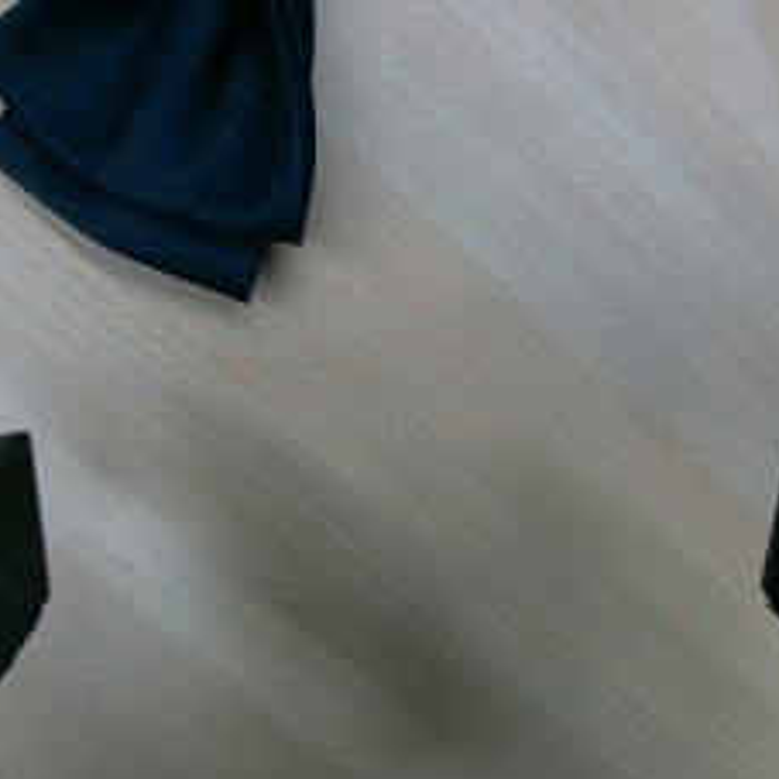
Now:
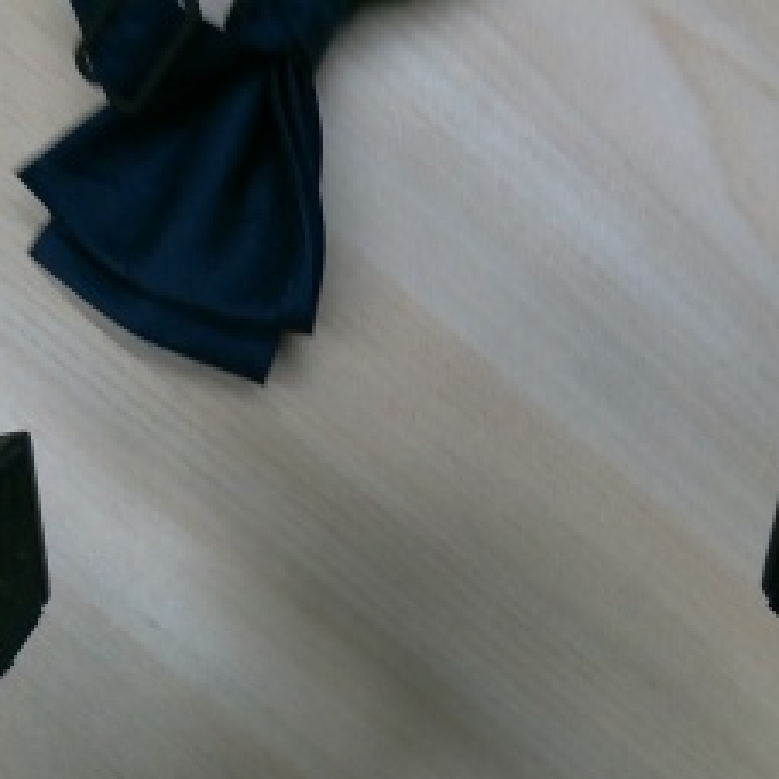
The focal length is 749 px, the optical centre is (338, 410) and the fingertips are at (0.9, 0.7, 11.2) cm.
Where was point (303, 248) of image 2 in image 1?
[291, 146]
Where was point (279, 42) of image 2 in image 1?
out of view
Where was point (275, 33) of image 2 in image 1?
out of view
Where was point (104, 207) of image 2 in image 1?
[63, 95]
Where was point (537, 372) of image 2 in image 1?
[553, 292]
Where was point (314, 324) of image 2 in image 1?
[303, 235]
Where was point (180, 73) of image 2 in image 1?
out of view
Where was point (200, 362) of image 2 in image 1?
[176, 276]
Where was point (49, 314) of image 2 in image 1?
[6, 221]
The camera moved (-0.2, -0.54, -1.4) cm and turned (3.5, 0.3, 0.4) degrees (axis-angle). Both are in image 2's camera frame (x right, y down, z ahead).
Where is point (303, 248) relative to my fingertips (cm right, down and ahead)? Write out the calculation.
Same point in image 1: (291, 146)
Lens distortion: small
Corrected for the turn = (291, 146) rotated by (-3.5, -0.3, -0.4) degrees = (286, 197)
Shift in y = 197 - 248 = -51 px
Pixels from centre = 197 - 410 = -213 px
Depth = (focal length * move down - pixels from centre * move ahead) / shift = (749 * (-0.54) - (-213) * (-1.4)) / (-51) = (-404.46 - 298.2) / (-51) = -702.66 / (-51) = 13.8 cm
Right of the camera = (x - centre x) * depth / focal length = (303 - 338) * 13.8 / 749 = -0.6 cm
Down from the camera = (y - centre y) * depth / focal length = (248 - 410) * 13.8 / 749 = -3.0 cm
Offset = (right, down, depth) - fingertips = (-0.6, -3.0, 13.8) - (0.9, 0.7, 11.2) = (-1.5, -3.7, 2.6) cm
Between the fingers? no
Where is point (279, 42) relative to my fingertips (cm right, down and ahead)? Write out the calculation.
Same point in image 1: out of view, so can't triangulate
Depth ~ 12.7 cm
Right of the camera = (x - centre x) * depth / focal length = (279 - 338) * 12.7 / 749 = -1.0 cm
Down from the camera = (y - centre y) * depth / focal length = (42 - 410) * 12.7 / 749 = -6.2 cm
Offset = (right, down, depth) - fingertips = (-1.0, -6.2, 12.7) - (0.9, 0.7, 11.2) = (-1.9, -6.9, 1.5) cm
Between the fingers? no
